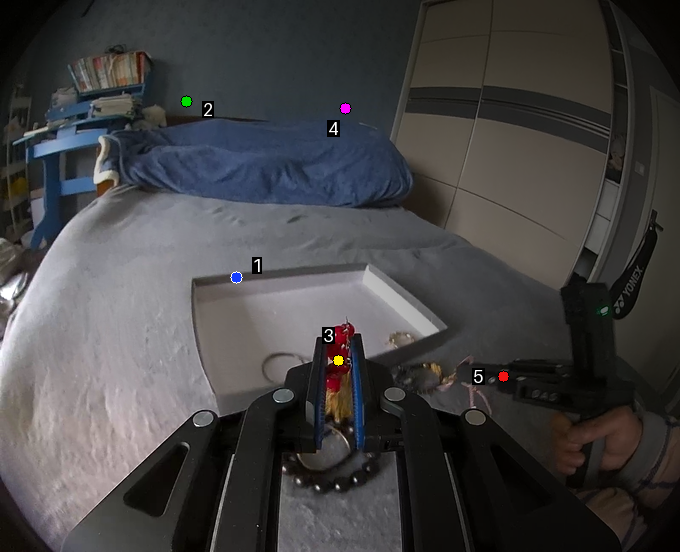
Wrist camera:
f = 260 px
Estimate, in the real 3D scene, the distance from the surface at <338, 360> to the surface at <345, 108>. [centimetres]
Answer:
206.1
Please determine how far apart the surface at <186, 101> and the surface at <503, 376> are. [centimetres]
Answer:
191.9
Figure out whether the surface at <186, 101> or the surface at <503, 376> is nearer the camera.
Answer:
surface at <503, 376>
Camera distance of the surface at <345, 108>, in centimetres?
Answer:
168.2
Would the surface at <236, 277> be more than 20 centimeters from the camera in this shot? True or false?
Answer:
True
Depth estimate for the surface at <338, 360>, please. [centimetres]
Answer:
11.8
